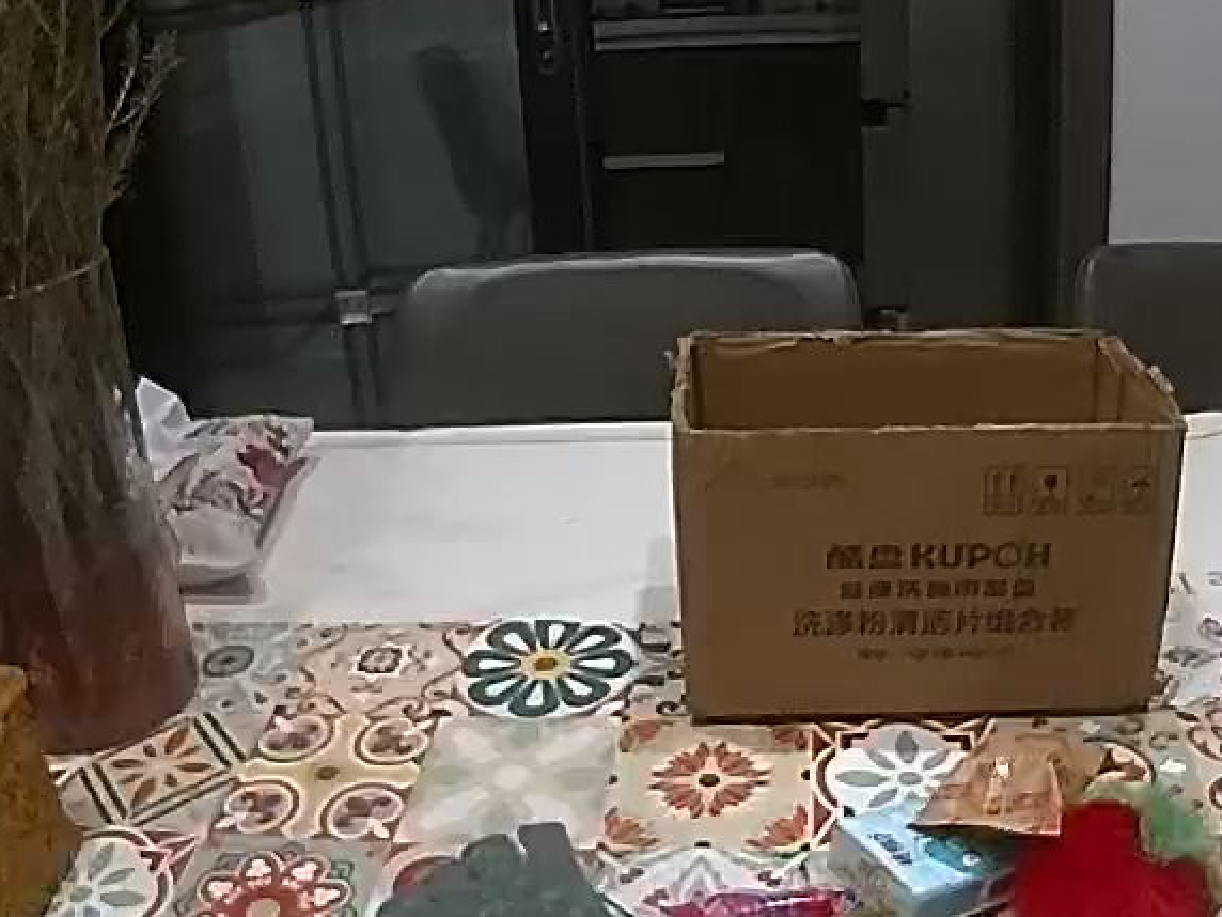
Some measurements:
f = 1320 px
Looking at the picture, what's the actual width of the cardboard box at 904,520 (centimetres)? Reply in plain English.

My estimate is 22.6 centimeters.

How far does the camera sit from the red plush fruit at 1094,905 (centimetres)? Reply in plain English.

Around 44.9 centimeters.

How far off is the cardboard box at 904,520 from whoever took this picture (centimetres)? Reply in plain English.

The depth is 57.4 centimeters.

